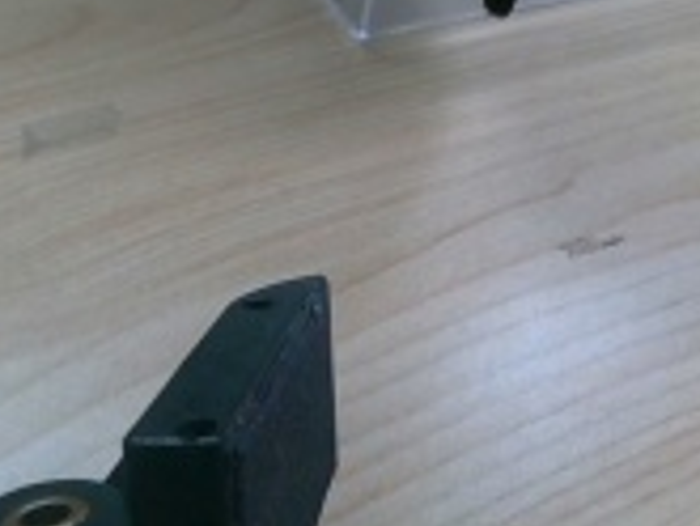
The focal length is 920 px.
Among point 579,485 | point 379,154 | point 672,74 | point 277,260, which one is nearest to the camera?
point 579,485

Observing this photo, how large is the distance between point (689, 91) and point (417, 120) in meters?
0.092

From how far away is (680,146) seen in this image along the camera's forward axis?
10.04 inches

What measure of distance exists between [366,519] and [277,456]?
0.098 metres

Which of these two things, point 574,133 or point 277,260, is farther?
point 574,133

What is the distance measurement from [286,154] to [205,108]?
0.023 metres

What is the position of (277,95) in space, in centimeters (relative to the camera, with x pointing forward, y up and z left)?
(24.0, 4.3, 1.7)

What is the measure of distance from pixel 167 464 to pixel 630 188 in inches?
7.62

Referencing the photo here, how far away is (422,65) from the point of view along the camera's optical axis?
0.842 ft

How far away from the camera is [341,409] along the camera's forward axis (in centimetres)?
18.8

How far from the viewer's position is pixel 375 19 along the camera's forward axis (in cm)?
25.3

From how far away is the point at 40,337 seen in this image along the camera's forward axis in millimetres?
189

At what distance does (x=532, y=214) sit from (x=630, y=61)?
7.9cm

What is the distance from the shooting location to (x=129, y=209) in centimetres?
21.1

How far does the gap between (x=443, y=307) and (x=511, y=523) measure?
0.172ft

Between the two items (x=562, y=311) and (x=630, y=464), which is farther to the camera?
(x=562, y=311)

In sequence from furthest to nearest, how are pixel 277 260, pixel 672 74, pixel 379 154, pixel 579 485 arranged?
pixel 672 74
pixel 379 154
pixel 277 260
pixel 579 485

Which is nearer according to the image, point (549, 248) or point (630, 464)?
point (630, 464)

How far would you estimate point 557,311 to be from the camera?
212 mm

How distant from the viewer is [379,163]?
0.760ft

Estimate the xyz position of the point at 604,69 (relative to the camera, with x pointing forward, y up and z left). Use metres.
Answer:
(0.271, 0.058, -0.077)

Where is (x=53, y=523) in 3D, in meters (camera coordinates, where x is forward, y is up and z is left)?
(0.071, -0.019, 0.022)

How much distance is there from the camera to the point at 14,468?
0.566ft
